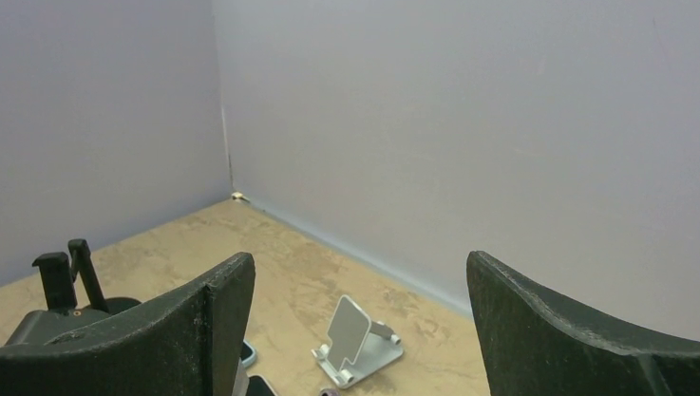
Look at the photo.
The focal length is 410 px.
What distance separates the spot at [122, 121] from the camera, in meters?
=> 0.779 meters
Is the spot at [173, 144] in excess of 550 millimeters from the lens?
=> yep
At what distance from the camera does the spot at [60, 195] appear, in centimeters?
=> 73.5 centimeters
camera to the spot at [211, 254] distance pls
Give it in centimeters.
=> 77.6 centimeters
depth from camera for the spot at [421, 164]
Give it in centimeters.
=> 63.7 centimeters
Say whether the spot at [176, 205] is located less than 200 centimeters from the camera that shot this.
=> yep
